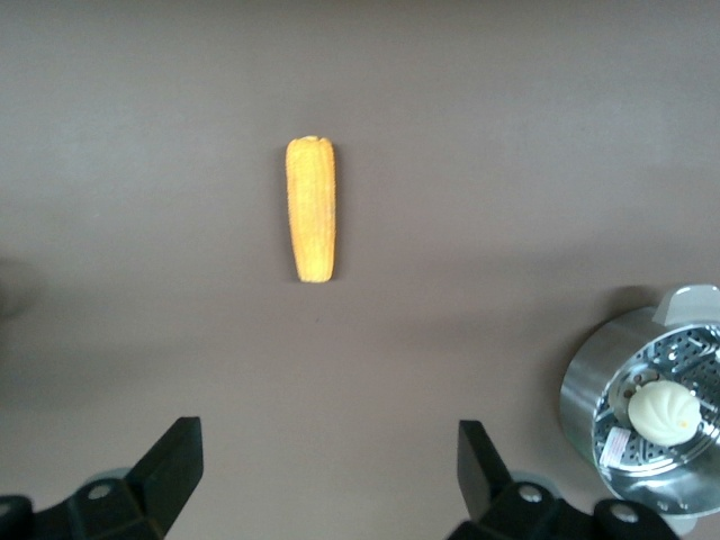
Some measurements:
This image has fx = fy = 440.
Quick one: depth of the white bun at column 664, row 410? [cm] 51.5 centimetres
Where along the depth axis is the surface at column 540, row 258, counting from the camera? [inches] 20.5 inches
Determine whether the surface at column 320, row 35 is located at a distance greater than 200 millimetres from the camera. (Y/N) Y
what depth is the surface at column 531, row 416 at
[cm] 55.9 centimetres
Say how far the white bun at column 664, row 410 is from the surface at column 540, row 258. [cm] 23.4 centimetres
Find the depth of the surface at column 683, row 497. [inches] 21.0 inches
